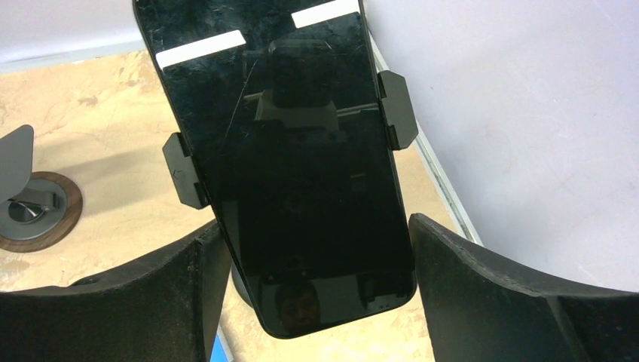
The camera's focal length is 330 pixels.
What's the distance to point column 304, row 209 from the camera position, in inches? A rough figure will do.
approx. 5 in
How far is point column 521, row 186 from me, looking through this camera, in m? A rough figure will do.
approx. 0.39 m
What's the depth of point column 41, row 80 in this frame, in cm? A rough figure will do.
approx. 43 cm
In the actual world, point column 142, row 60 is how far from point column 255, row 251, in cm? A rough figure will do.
approx. 46 cm
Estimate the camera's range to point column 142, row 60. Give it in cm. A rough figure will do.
approx. 46 cm
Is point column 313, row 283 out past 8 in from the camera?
no
